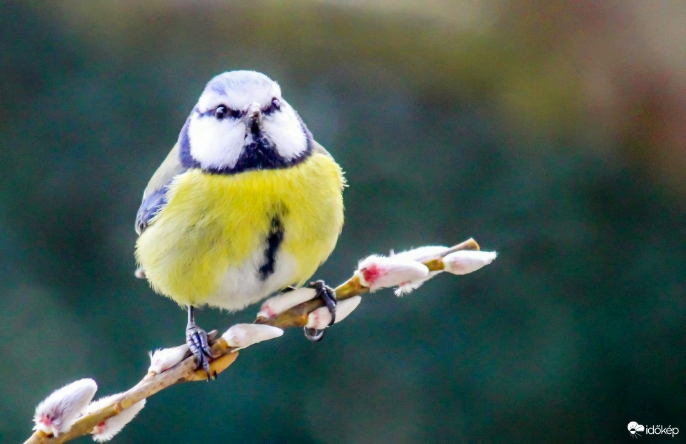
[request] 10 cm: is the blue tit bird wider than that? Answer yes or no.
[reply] No.
